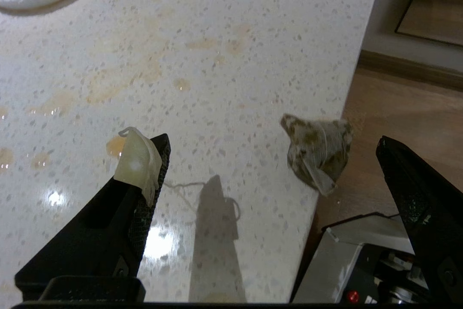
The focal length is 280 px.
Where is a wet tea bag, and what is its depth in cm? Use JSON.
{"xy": [317, 150], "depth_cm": 13.1}
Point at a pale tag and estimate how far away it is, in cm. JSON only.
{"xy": [138, 161], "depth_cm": 9.3}
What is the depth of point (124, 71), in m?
0.189
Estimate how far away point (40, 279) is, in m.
0.063
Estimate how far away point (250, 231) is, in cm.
14.4
